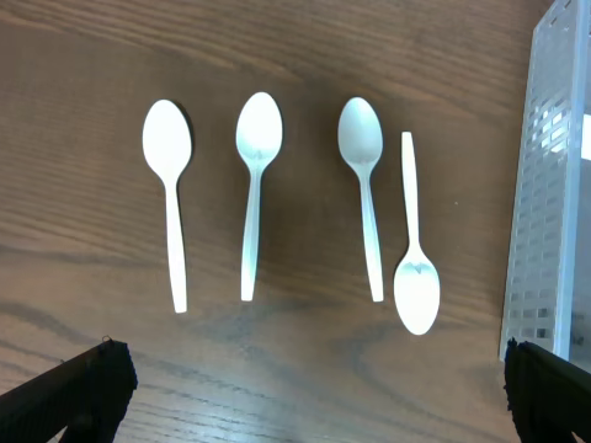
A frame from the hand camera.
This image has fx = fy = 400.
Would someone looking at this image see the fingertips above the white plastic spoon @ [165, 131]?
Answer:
No
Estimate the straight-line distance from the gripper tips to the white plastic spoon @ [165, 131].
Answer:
Approximately 0.277 m
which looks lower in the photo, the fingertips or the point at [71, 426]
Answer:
The point at [71, 426]
